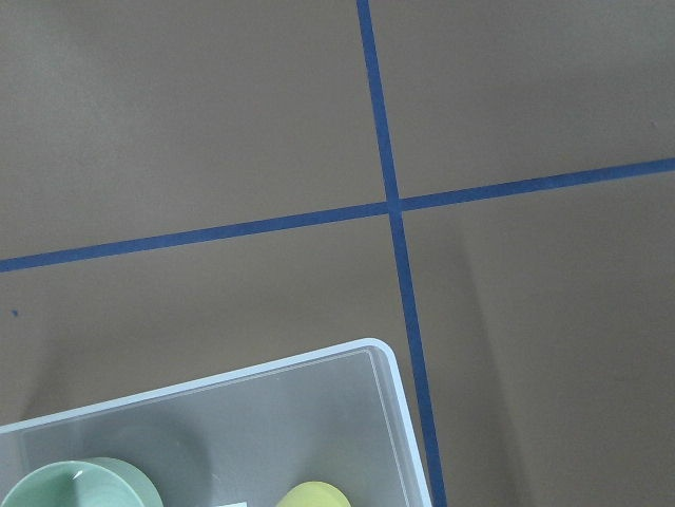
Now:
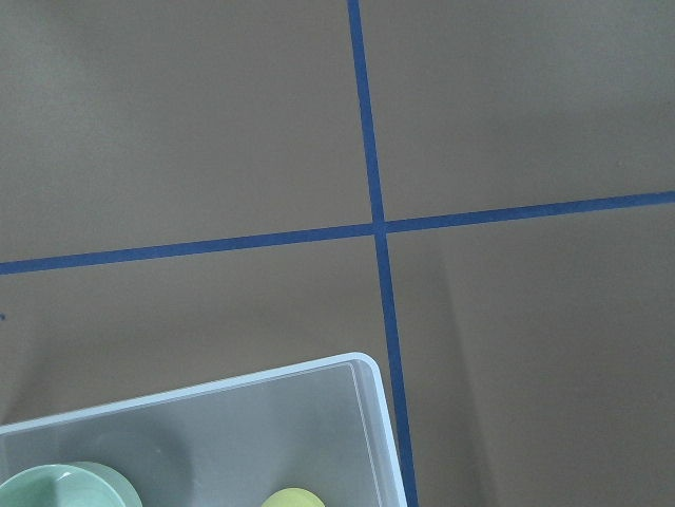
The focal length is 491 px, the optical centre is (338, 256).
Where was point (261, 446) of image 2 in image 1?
[278, 438]
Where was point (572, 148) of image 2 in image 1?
[601, 110]
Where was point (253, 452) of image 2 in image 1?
[271, 444]
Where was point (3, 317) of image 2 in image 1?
[16, 313]
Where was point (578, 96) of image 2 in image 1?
[607, 53]
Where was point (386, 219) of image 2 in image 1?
[401, 196]
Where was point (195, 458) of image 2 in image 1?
[212, 452]
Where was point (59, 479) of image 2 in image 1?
[76, 476]
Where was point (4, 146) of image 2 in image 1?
[8, 140]
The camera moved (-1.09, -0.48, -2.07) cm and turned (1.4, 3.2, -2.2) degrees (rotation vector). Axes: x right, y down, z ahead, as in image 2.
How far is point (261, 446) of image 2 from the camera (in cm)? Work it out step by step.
Match in image 1: (278, 438)
Lens distortion: small
Without the rotation = (278, 438) rotated by (-1.4, -3.2, 2.2) degrees = (242, 450)
Parallax in x = 242 - 261 = -19 px
Pixels from centre = 242 - 338 = -96 px
Depth = (focal length * move right - pixels from centre * move ahead) / parallax = (491 * (-1.09) - (-96) * (-2.07)) / (-19) = (-535.19 - 198.72) / (-19) = -733.91 / (-19) = 38.6 cm
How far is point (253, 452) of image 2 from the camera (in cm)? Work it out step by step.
Match in image 1: (271, 444)
Lens distortion: small
Without the rotation = (271, 444) rotated by (-1.4, -3.2, 2.2) degrees = (234, 456)
Parallax in x = 234 - 253 = -19 px
Pixels from centre = 234 - 338 = -104 px
Depth = (focal length * move right - pixels from centre * move ahead) / parallax = (491 * (-1.09) - (-104) * (-2.07)) / (-19) = (-535.19 - 215.28) / (-19) = -750.47 / (-19) = 39.5 cm
